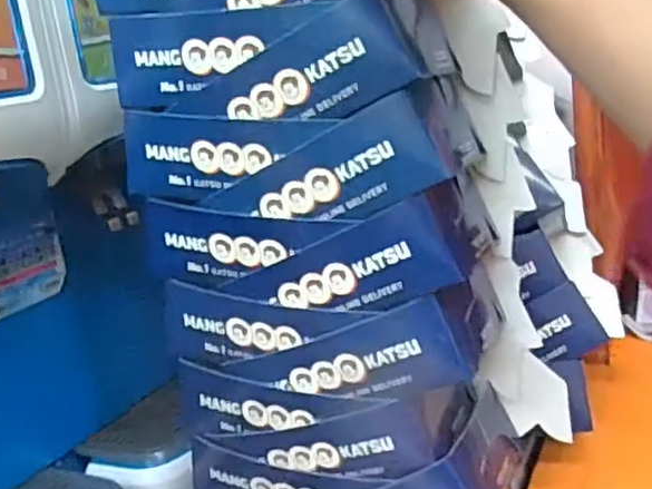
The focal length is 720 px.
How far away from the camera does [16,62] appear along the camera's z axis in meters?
0.48

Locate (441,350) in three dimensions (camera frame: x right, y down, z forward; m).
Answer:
(0.072, 0.066, 0.448)

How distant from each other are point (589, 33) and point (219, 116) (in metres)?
0.26

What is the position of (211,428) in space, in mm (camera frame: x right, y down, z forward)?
(-83, 133, 534)

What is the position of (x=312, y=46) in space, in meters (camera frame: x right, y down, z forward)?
(-0.008, -0.115, 0.413)

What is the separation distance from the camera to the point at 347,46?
1.338 ft

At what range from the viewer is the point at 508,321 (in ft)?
1.75

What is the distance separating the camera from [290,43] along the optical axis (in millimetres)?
416

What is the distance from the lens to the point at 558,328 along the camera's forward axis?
59.1cm

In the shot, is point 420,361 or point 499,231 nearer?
point 420,361

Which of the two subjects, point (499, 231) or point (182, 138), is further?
point (499, 231)

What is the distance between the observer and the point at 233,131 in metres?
0.45

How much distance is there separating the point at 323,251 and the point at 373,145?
7.5cm

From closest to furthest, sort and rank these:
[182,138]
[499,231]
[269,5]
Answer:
[269,5], [182,138], [499,231]

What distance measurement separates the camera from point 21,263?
0.60m

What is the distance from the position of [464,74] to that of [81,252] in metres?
0.37

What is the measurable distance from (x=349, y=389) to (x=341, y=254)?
0.303 ft

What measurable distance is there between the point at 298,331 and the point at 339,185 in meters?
0.10

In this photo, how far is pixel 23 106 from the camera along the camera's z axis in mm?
493

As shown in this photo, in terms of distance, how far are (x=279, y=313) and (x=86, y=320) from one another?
252mm

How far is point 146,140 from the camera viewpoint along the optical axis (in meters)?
0.48

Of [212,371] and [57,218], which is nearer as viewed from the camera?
[212,371]

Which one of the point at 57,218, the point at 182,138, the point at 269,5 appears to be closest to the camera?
the point at 269,5
